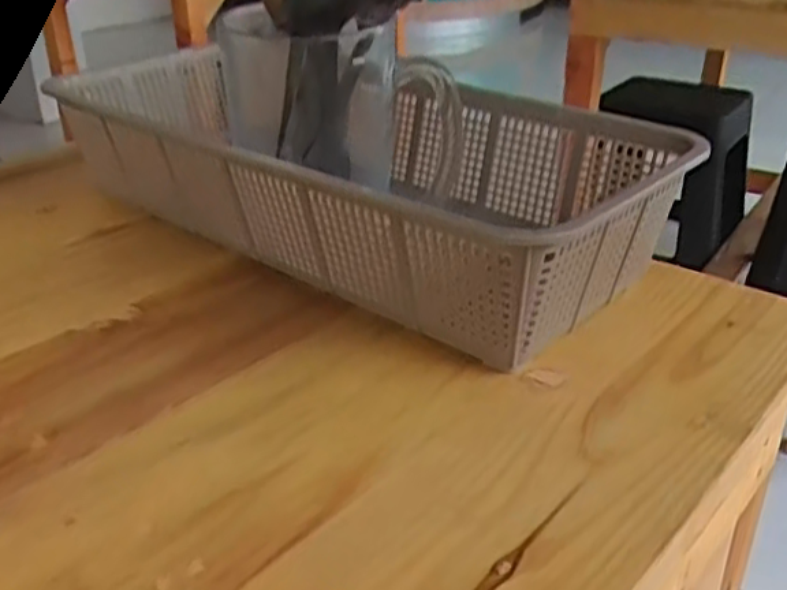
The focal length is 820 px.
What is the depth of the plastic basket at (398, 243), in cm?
42.7
